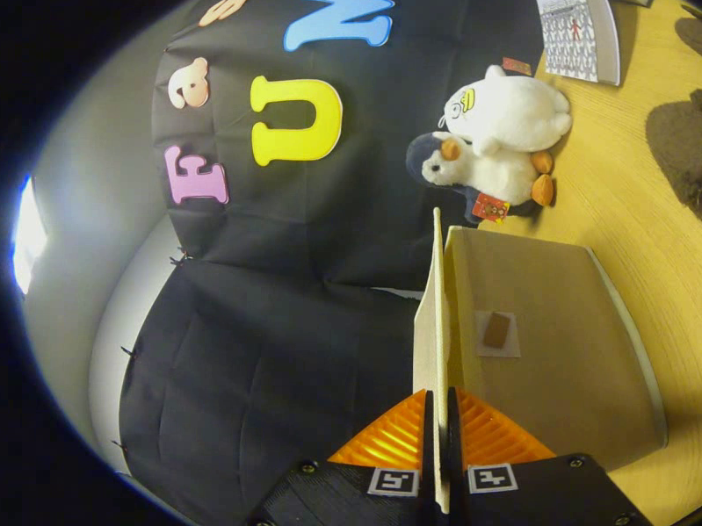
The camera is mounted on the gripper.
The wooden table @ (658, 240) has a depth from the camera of 14 cm.
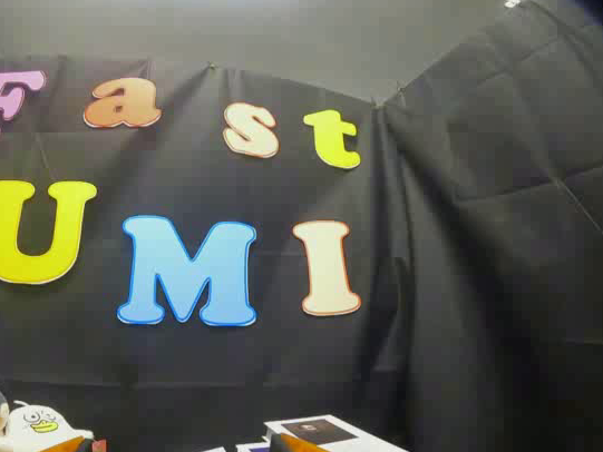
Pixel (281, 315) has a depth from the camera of 97 cm.
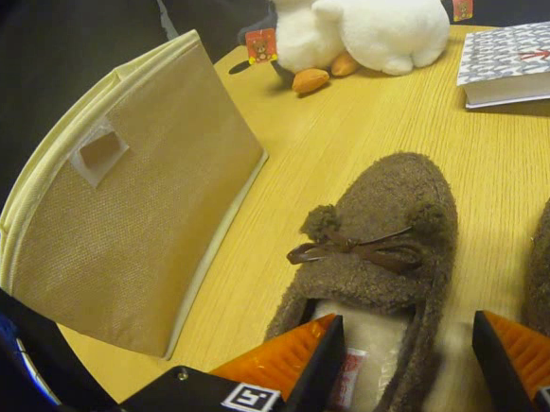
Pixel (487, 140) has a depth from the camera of 23 cm.
